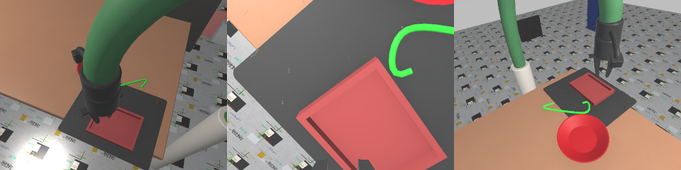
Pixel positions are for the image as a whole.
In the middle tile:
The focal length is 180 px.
Prompt: depth from camera for the point at [422, 167]
Measure in millimetres. Just the number.
Response: 213

Prompt: From where this photo was taken, how far away is the tray located at [372, 126]? Measure in millimetres. Just the number.
Response: 211

Prompt: Report the depth value at the point at [310, 1]. Measure in millimetres. Just the number.
Response: 178

Prompt: Work out which of the point at [345, 131] and the point at [365, 5] is closer to the camera.
Response: point at [365, 5]

Prompt: What's the distance to the point at [292, 148] from the camera position? Measure in millimetres. Just the number.
Response: 1287

Prompt: Now find how far the point at [445, 45] is from the tray located at [372, 126]. Measure in millimetres. Just the number.
Response: 115

Prompt: What is the Euclidean distance between the point at [292, 148] and the point at [310, 1]? Measure in millimetres. Just the number.
Response: 1267

